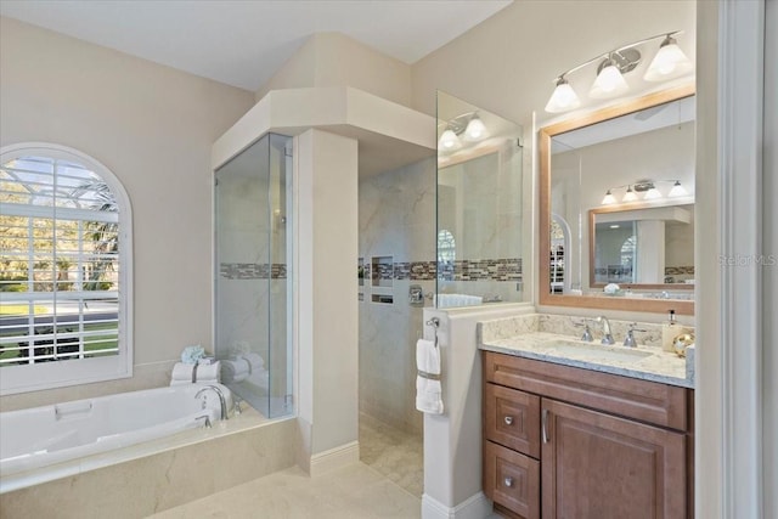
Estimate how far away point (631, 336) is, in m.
1.883
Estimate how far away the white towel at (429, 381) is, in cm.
188.6
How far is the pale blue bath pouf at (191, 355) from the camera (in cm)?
312.7
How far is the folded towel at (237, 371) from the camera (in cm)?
309.2
